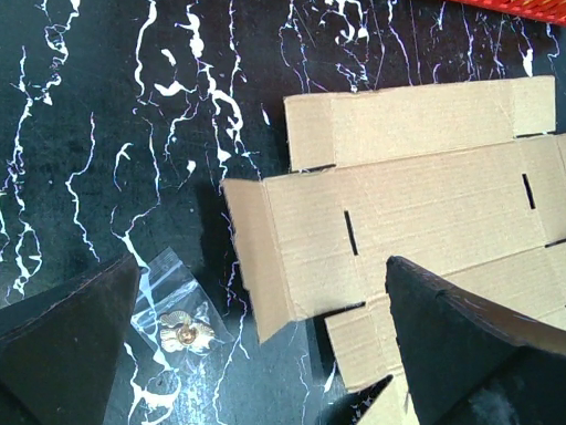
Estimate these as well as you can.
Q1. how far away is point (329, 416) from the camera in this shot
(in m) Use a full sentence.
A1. Along the camera's viewing axis, point (329, 416) is 0.265 m out.

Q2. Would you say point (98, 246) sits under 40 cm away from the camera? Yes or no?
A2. yes

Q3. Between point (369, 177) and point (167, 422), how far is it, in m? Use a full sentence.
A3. The distance of point (167, 422) from point (369, 177) is about 0.195 m.

